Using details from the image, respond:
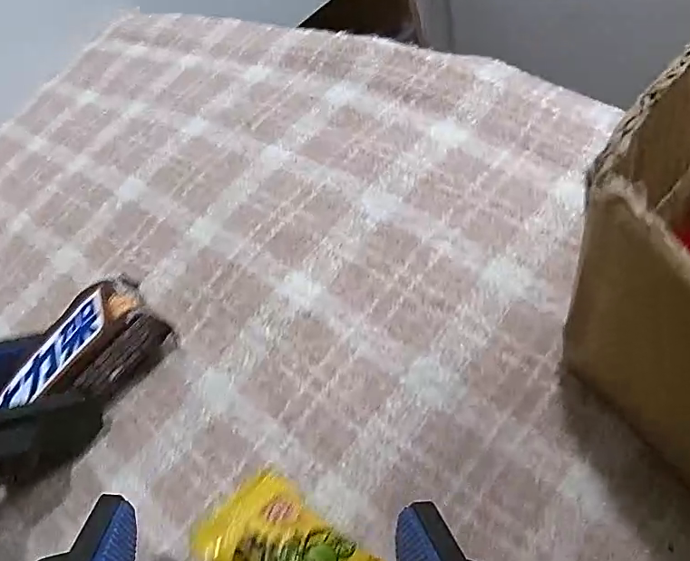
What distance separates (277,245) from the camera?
17.5 centimetres

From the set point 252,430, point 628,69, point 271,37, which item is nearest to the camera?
point 252,430

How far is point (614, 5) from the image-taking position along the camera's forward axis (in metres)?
0.500

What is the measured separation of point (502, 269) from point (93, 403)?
0.122m

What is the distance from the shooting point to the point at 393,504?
12.3cm

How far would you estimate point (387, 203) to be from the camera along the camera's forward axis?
17.5 cm

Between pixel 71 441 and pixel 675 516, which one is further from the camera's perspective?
pixel 71 441

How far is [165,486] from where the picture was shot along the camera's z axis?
137 millimetres

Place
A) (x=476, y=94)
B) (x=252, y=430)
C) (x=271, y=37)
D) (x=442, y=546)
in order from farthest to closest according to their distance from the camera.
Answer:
(x=271, y=37) > (x=476, y=94) > (x=252, y=430) > (x=442, y=546)

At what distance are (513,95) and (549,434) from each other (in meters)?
0.124

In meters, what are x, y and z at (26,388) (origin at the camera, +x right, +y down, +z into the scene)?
(-0.094, 0.030, 0.145)

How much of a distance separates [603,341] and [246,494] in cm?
8.9

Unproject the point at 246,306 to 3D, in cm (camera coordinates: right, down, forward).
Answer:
(-2.9, 0.8, 16.5)

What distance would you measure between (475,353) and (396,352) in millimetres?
21

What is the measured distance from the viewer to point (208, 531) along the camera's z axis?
11.9cm

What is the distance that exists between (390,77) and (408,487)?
15.3 centimetres

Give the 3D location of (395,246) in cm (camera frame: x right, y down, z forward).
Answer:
(1.5, -1.0, 16.5)

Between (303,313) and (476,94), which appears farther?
(476,94)

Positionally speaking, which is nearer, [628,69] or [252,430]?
[252,430]

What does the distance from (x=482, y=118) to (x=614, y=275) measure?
4.46 inches

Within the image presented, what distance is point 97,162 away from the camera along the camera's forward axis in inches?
9.10

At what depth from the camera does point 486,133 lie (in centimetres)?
18.4

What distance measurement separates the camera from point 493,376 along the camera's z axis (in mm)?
136
